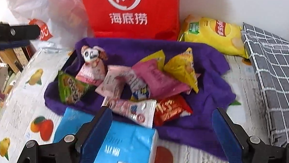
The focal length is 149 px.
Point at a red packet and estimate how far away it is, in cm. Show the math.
Position in the image: (171, 110)
Edges: (165, 98), (173, 119)
Span in pixels = √((173 − 165)² + (119 − 98)²) = 22 px
Actual span ≈ 3.6 cm
Depth = focal length × actual span / span in pixels = 149 × 3.6 / 22 = 24.4 cm
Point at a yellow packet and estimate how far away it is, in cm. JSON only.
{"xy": [183, 69], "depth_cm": 23.1}
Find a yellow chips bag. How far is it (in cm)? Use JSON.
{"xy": [214, 32], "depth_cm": 35.0}
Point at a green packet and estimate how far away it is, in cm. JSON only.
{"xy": [71, 88], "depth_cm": 23.7}
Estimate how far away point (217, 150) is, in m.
0.195
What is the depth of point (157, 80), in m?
0.237
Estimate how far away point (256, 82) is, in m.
0.294
